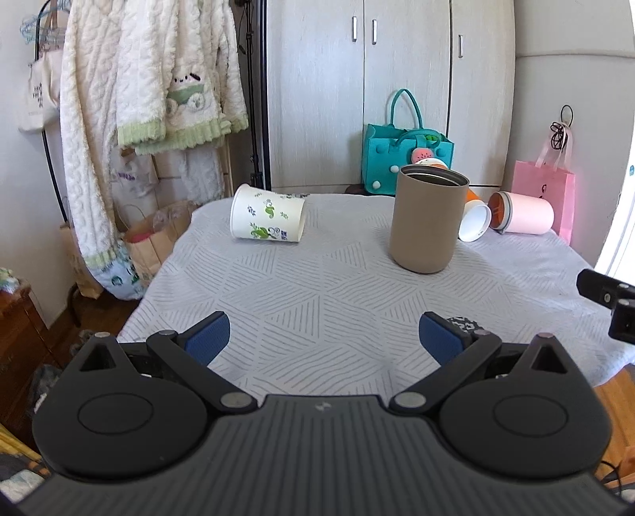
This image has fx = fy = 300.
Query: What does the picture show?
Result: It shows a robotic gripper in front of a cloth-covered surface holding several cups and a teal bag.
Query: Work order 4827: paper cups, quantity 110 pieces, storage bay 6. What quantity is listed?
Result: 110 pieces
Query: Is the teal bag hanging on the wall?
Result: No, it is sitting on the surface at the back.
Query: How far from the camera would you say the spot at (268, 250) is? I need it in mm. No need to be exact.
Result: 344 mm.
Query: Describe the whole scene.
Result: A black gripper with blue pads faces a surface covered by a pale grey patterned cloth, with several cups on it, some lying on their sides. A teal bag sits at the back, and a pink bag hangs on the wall at the right. Behind are pale cabinet doors, with cream knitted clothing hanging at the left.
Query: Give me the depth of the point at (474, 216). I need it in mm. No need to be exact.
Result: 351 mm.
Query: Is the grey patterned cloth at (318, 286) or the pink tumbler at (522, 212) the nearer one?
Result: The grey patterned cloth.
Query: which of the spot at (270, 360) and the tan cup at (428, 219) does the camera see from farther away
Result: The tan cup at (428, 219).
